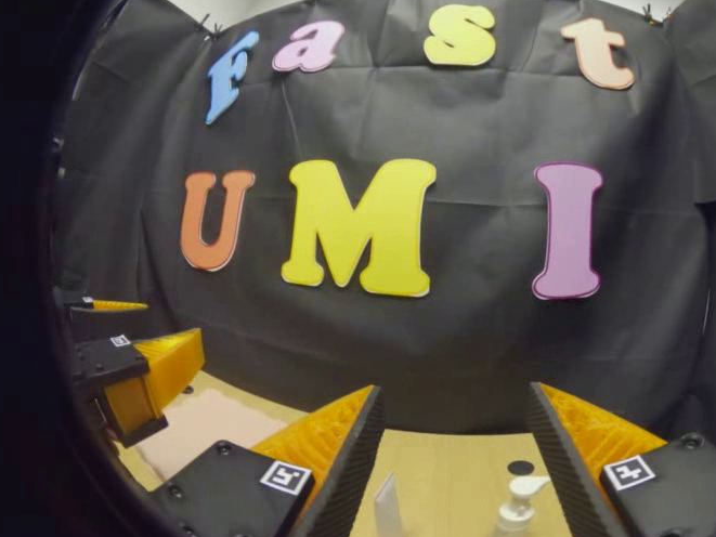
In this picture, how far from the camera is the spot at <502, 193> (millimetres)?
672
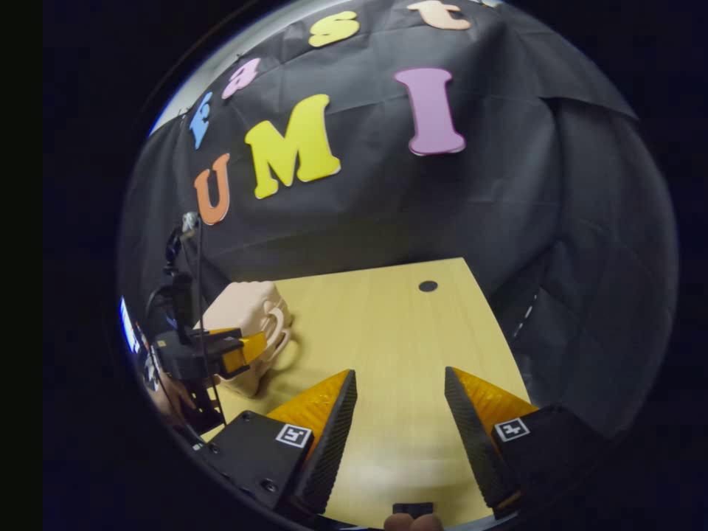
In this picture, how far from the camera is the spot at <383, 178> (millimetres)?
688
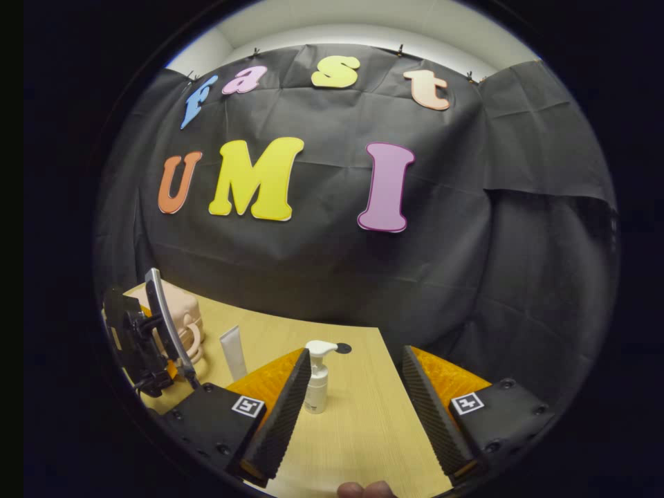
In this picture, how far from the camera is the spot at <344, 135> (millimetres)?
689
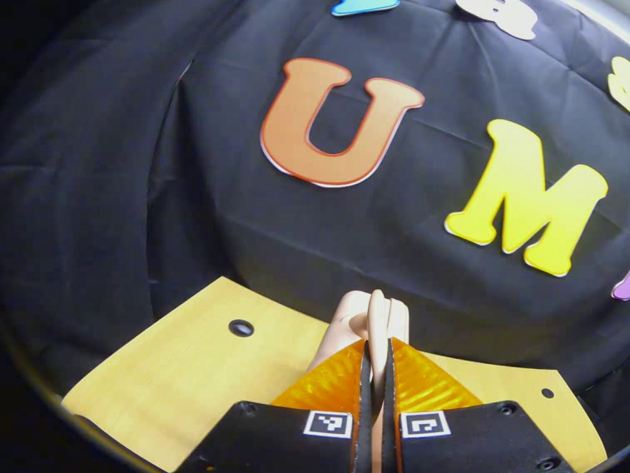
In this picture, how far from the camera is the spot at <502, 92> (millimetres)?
353
